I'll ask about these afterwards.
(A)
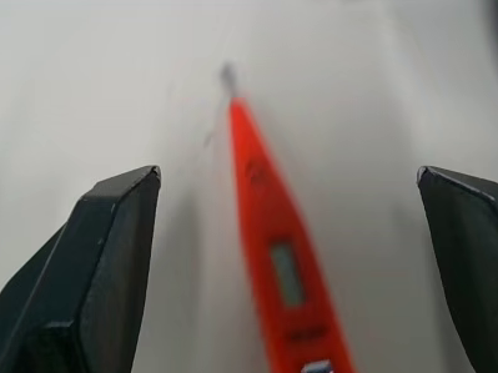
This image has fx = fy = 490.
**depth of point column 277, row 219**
about 129 millimetres

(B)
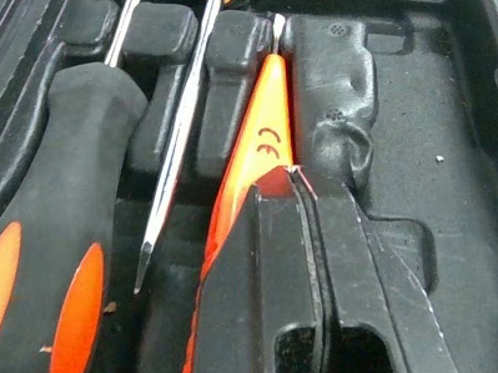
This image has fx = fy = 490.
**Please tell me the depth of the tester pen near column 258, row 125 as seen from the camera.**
about 114 millimetres

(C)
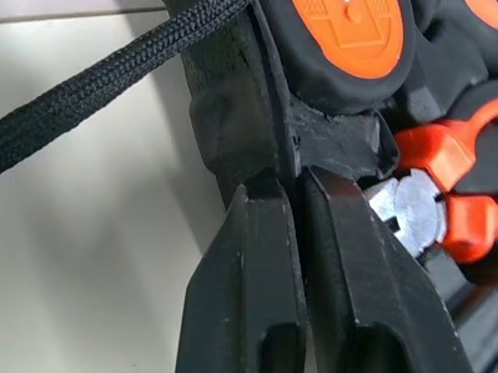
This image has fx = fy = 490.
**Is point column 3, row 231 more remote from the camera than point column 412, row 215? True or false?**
false

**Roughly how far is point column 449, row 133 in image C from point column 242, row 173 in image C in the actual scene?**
about 70 millimetres

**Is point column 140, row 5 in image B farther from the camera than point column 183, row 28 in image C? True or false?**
true

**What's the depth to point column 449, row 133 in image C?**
about 143 millimetres

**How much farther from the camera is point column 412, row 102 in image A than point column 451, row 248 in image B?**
39 millimetres

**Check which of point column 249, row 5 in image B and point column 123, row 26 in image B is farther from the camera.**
point column 249, row 5 in image B

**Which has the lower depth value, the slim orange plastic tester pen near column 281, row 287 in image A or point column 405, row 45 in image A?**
the slim orange plastic tester pen near column 281, row 287 in image A

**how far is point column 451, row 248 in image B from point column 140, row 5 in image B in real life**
about 104 millimetres

